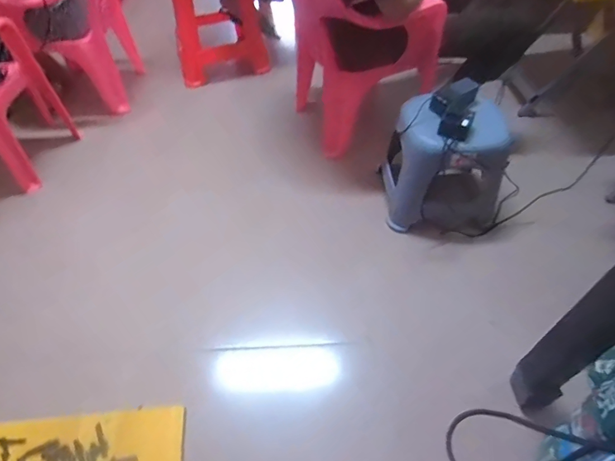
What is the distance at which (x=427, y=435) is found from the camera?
1.357 meters

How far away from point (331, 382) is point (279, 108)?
1270 millimetres

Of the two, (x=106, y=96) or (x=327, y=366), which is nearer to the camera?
(x=327, y=366)

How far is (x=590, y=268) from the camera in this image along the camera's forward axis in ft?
4.301

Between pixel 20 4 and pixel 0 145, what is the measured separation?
46.8 centimetres

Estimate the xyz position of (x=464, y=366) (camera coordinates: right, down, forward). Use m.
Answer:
(0.501, 0.437, 1.362)

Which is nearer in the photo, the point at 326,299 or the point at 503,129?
the point at 503,129

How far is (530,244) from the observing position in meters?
1.313

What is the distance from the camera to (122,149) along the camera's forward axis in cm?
158.4

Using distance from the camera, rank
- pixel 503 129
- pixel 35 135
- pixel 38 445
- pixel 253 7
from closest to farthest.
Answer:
pixel 38 445, pixel 503 129, pixel 35 135, pixel 253 7

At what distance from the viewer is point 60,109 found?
1433 millimetres

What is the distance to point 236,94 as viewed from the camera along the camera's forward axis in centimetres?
197.0

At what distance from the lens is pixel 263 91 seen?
1.947 meters

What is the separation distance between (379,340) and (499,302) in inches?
15.61

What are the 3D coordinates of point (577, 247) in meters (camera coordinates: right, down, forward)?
(0.820, 0.052, 1.319)

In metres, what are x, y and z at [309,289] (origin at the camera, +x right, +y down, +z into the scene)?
(0.004, 0.211, 1.474)

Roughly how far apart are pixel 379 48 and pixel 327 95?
0.210 metres

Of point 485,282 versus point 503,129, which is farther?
point 485,282

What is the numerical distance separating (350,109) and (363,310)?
683 mm

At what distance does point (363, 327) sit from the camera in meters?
1.443

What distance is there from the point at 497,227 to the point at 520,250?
0.101 meters

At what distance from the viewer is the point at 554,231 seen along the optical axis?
130.0 cm

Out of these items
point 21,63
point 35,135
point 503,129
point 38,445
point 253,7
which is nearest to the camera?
point 38,445
